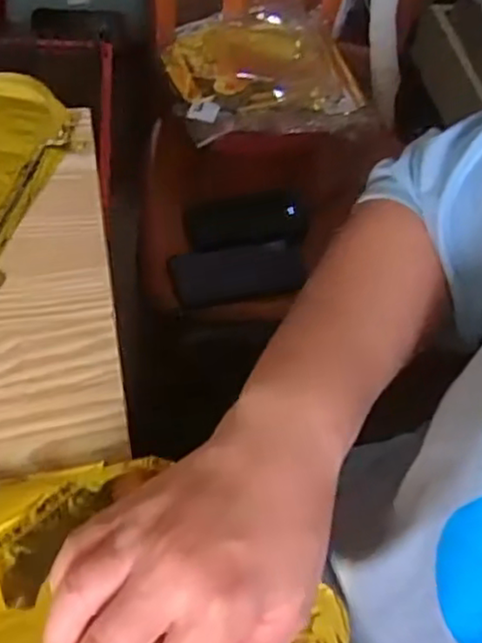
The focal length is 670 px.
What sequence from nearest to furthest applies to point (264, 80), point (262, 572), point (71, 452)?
point (262, 572) < point (71, 452) < point (264, 80)

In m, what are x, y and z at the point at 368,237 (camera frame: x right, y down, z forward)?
(0.070, -0.047, 0.384)

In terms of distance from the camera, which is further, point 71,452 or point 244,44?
point 244,44

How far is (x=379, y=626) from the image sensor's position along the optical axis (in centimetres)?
29.2

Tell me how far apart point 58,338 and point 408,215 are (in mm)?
210

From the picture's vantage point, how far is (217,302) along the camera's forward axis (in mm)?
834

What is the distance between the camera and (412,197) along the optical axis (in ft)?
1.25

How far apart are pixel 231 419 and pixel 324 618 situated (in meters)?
0.10

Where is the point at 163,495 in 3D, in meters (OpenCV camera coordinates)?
(-0.033, 0.073, 0.279)

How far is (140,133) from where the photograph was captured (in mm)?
1598

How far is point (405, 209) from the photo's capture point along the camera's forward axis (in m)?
0.39

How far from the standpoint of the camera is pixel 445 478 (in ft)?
0.84

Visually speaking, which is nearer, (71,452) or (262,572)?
(262,572)

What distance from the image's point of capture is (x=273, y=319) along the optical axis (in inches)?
33.34

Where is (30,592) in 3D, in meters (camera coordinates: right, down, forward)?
(-0.095, 0.122, 0.297)

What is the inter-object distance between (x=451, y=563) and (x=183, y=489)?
0.344 ft

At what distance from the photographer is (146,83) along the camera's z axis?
1.56 meters

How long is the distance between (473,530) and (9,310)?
0.905 feet

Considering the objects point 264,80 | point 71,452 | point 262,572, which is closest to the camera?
point 262,572

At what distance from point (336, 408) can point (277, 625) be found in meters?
0.09

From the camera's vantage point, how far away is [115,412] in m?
0.36

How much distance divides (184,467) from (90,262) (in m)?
0.18

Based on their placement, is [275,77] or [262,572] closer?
[262,572]
